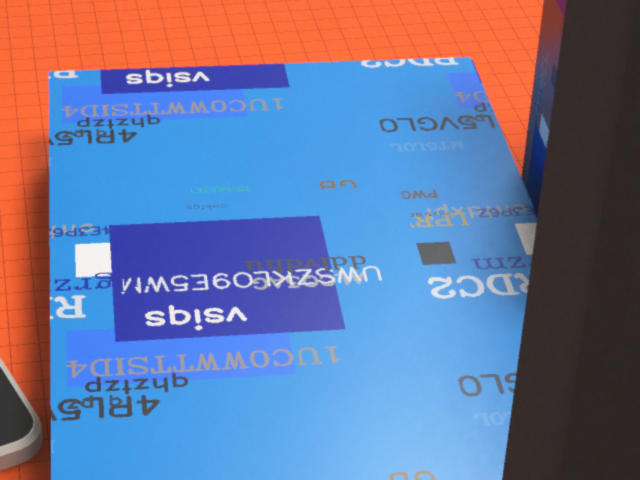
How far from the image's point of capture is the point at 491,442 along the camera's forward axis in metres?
0.43

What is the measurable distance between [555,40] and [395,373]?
11.7cm

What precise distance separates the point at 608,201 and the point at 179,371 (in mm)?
230

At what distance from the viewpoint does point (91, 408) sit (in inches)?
17.09

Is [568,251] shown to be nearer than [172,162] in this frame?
Yes

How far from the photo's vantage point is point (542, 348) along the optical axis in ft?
0.83

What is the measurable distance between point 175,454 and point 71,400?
0.03 meters

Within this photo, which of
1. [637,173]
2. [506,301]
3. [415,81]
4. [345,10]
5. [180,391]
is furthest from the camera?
[345,10]

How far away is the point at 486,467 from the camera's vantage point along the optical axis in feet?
1.38

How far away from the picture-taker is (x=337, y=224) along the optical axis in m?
0.51

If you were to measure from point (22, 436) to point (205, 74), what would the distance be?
0.16 meters

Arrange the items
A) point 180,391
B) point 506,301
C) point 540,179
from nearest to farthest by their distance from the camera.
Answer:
point 180,391, point 506,301, point 540,179

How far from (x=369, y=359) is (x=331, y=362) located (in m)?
0.01

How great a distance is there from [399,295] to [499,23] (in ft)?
0.76

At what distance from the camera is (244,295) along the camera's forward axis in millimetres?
475

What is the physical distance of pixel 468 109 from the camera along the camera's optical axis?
562mm

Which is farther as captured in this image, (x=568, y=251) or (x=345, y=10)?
(x=345, y=10)

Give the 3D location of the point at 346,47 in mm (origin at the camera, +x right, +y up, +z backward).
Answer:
(10, 75, -659)

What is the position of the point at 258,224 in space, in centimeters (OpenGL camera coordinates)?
(-1.8, 0.5, -50.3)

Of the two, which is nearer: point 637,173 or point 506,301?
point 637,173

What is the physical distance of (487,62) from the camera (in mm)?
653

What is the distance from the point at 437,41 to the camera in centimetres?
66.5

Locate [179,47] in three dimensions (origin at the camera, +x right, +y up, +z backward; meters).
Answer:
(-0.054, 0.074, -0.654)
